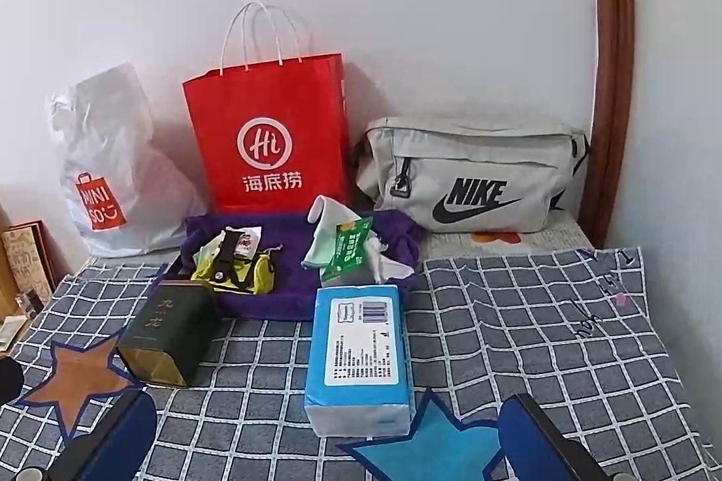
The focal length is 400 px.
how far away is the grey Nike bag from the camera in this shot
That's 564 millimeters.
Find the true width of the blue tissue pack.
89 millimeters or so.
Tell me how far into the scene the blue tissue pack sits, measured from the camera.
About 335 millimeters from the camera.
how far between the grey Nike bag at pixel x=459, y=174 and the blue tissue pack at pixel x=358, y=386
Looks like 376 millimeters.
